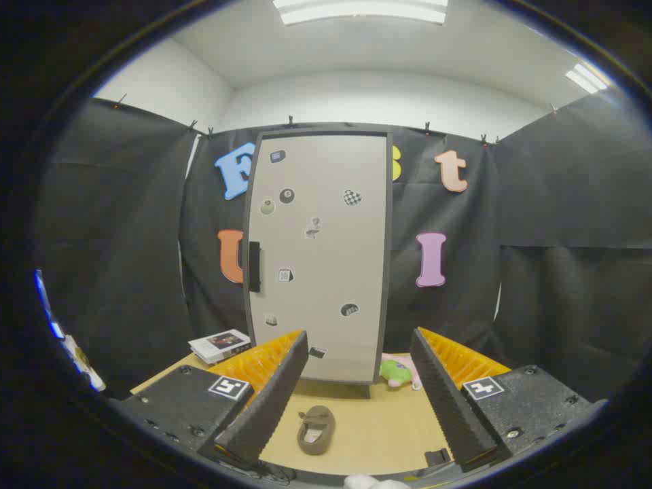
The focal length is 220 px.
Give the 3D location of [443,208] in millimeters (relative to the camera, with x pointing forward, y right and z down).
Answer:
(1101, 647, -241)

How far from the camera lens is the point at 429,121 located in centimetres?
114.3

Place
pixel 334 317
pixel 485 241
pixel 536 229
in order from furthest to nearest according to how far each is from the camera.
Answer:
pixel 485 241
pixel 536 229
pixel 334 317

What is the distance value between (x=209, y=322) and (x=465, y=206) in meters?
1.664

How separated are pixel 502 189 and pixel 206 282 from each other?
1.839 meters

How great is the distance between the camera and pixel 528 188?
75.5cm

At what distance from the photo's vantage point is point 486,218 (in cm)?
104.2

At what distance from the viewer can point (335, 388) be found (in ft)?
2.109

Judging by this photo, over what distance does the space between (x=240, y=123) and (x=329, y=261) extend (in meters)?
1.404

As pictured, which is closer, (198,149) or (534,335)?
(534,335)

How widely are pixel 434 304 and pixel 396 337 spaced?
0.994 feet

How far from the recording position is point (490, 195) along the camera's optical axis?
3.433 ft

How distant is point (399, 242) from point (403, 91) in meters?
1.297

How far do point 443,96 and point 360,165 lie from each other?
1.409 m

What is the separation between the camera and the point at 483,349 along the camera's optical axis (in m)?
0.978

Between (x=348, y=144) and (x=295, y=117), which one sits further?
(x=295, y=117)

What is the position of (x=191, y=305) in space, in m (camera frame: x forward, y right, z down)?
(1.133, -0.833, 0.404)

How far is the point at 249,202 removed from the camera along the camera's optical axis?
598mm

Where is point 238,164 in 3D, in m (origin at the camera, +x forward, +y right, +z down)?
(1.182, -0.533, -0.542)

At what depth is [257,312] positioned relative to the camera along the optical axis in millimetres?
593

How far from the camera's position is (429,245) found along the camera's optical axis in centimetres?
109.4

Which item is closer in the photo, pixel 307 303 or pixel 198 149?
pixel 307 303

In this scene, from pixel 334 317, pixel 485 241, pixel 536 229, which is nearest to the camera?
pixel 334 317
